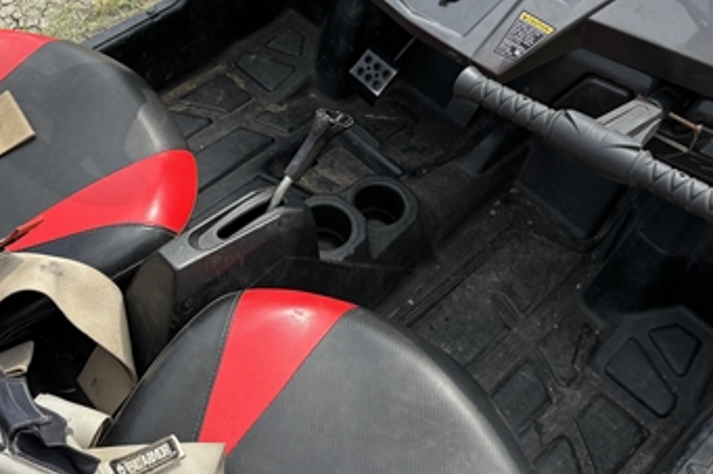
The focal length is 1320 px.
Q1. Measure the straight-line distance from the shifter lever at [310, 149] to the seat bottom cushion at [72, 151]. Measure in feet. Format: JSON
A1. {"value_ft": 0.9}

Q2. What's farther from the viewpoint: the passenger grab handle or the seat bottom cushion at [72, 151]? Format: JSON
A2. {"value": "seat bottom cushion"}

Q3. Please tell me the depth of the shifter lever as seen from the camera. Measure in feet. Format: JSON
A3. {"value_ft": 5.3}

